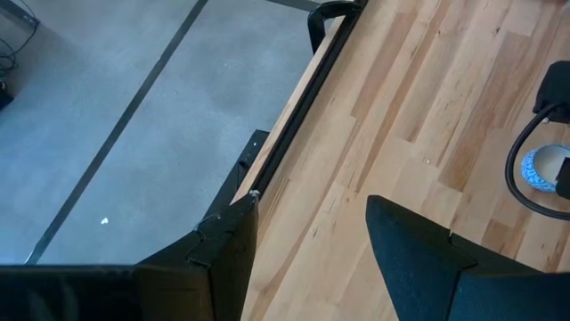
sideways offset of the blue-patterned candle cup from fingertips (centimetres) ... right: 34
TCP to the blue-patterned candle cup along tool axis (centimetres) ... 27
